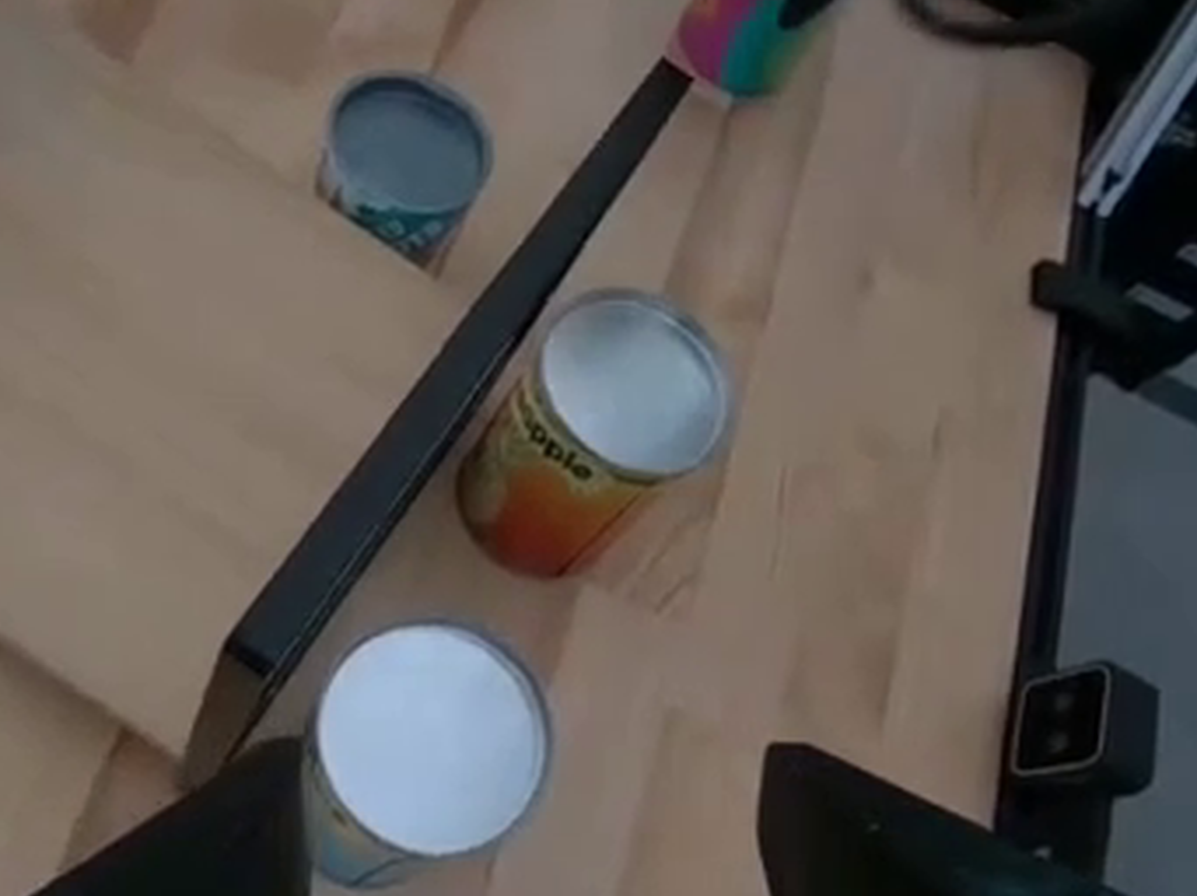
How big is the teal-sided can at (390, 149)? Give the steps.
Physical size ≈ 6.3 cm
Endpoints: (331, 114), (475, 201)
Size in the image = √((475 − 331)² + (201 − 114)²) = 168 px
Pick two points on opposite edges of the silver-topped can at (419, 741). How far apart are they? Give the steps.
Physical size ≈ 6.3 cm
Endpoints: (392, 632), (448, 856)
Size in the image = √((448 − 392)² + (856 − 632)²) = 231 px
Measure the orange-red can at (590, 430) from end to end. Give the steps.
Physical size ≈ 11.1 cm
Endpoints: (479, 542), (694, 327)
Size in the image = √((694 − 479)² + (542 − 327)²) = 304 px
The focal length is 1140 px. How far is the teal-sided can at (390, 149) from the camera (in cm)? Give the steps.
Depth = focal length × physical size ÷ size in the image = 1140 × 6.3 ÷ 168 = 42.8 cm
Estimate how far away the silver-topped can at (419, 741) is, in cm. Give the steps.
Depth = focal length × physical size ÷ size in the image = 1140 × 6.3 ÷ 231 = 31.1 cm
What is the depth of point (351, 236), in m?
0.42
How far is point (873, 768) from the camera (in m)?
0.46
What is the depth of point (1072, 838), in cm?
43.7
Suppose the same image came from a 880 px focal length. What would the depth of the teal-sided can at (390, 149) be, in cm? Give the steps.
Depth = focal length × physical size ÷ size in the image = 880 × 6.3 ÷ 168 = 33.0 cm
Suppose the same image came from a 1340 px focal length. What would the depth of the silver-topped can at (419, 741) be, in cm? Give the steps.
Depth = focal length × physical size ÷ size in the image = 1340 × 6.3 ÷ 231 = 36.5 cm
